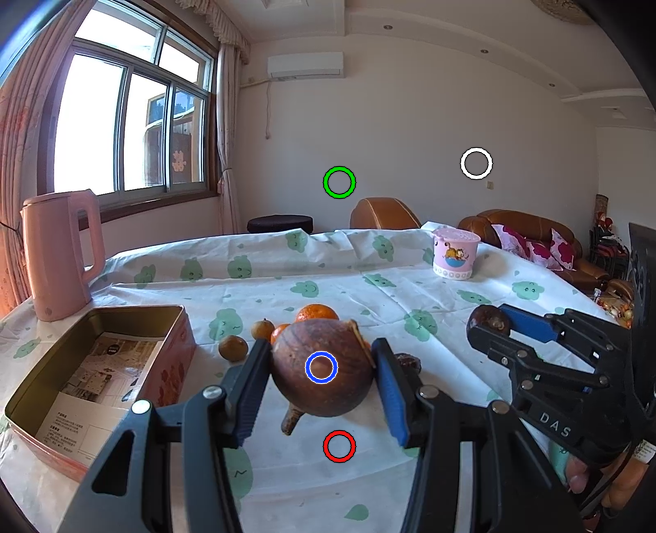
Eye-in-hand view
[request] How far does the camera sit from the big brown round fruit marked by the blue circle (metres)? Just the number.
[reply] 0.09
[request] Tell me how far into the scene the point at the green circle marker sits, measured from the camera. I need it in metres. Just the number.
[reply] 2.38
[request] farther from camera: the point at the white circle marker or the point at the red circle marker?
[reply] point at the white circle marker
